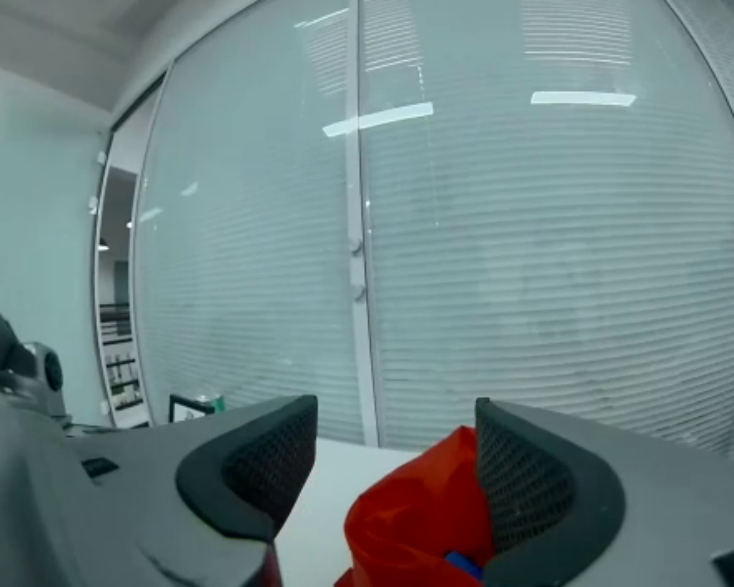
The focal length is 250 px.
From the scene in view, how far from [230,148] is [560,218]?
85.4 cm

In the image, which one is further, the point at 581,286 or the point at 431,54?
the point at 431,54

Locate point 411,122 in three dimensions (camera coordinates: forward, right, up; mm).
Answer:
(444, 87, 355)

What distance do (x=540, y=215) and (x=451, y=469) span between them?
42.4 centimetres

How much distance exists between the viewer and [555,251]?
0.363 m

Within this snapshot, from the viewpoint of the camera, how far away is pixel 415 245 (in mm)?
458

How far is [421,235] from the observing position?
45.3cm

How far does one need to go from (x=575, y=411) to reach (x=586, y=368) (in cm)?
8.8

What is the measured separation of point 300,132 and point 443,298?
52.2 centimetres

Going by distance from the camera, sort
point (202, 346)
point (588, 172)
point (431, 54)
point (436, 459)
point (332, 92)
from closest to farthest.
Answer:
1. point (436, 459)
2. point (588, 172)
3. point (431, 54)
4. point (332, 92)
5. point (202, 346)

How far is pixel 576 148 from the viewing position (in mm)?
328

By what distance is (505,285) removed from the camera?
15.78 inches

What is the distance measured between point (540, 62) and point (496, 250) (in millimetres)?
445

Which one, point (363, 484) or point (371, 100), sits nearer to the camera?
point (363, 484)

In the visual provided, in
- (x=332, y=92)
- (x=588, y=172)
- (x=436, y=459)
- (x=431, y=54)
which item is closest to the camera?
(x=436, y=459)

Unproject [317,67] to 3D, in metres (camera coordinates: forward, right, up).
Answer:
(0.525, -0.153, 0.604)

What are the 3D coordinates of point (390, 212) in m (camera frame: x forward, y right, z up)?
(0.472, 0.044, 0.160)

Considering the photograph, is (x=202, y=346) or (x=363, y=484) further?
(x=202, y=346)

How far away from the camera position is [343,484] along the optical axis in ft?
1.182

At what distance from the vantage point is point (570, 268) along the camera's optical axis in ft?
1.162

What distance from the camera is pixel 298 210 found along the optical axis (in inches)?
21.72

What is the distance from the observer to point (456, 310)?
1.430 feet

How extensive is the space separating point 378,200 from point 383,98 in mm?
246
